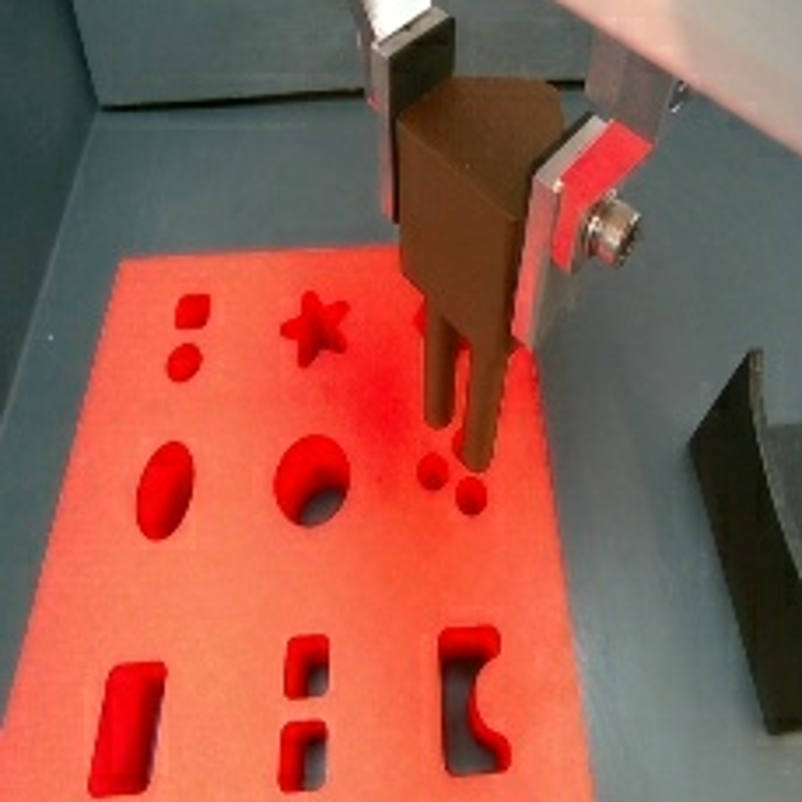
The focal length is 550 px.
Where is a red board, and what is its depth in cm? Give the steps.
Pixel: (190, 600)
Opposite edges: (57, 525), (555, 525)
Apparent size = 555 - 57 = 498 px
True size ≈ 22.8 cm
Depth = focal length × true size / apparent size = 550 × 22.8 / 498 = 25.2 cm
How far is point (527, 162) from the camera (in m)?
0.126
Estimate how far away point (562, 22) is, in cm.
44.1
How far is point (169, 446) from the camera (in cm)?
26.8
